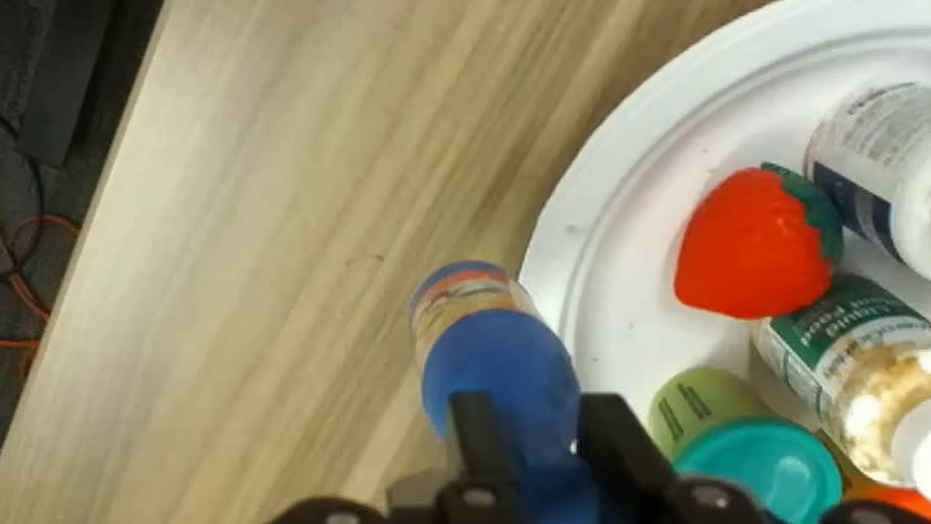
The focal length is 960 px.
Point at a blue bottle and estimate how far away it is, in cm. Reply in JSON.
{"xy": [500, 366], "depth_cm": 18.4}
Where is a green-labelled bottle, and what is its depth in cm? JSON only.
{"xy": [878, 372], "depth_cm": 24.9}
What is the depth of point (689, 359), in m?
0.328
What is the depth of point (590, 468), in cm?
16.3
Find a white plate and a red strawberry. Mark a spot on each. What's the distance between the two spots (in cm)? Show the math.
White plate: pixel (638, 158), depth ~ 28.3 cm
Red strawberry: pixel (754, 245), depth ~ 27.1 cm
Difference across the image ~ 4.0 cm
Depth difference = 28.3 - 27.1 = 1.2 cm
Distance = sqrt(difference across the image**2 + depth difference**2) = sqrt(4.0**2 + 1.2**2) = 4.2 cm
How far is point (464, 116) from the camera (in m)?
0.300
